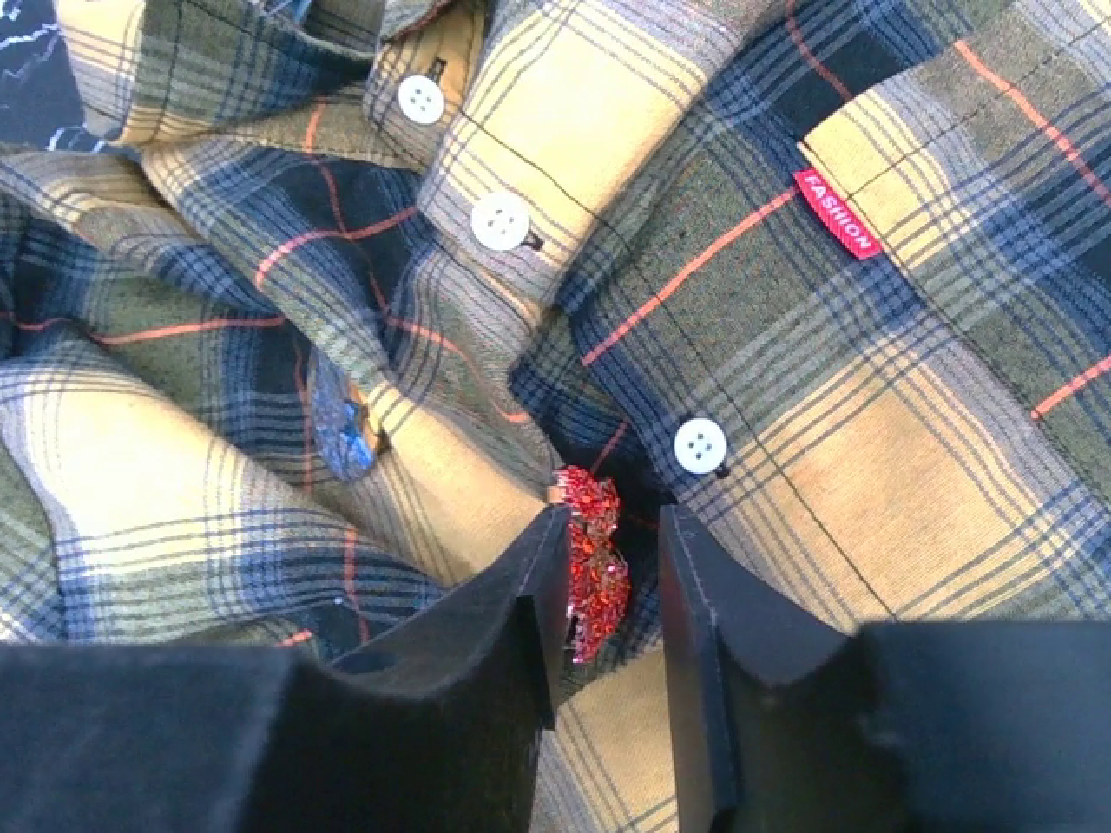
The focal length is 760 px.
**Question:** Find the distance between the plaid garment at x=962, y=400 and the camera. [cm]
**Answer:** Roughly 15.1 cm from the viewpoint.

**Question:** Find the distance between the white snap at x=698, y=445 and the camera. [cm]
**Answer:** Roughly 16.7 cm from the viewpoint.

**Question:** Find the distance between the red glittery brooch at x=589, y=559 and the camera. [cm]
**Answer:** Roughly 17.6 cm from the viewpoint.

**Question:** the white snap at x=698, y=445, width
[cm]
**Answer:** About 1.2 cm, judging by the image.

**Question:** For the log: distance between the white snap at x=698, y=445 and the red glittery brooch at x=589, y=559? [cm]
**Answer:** They're about 3.8 cm apart.

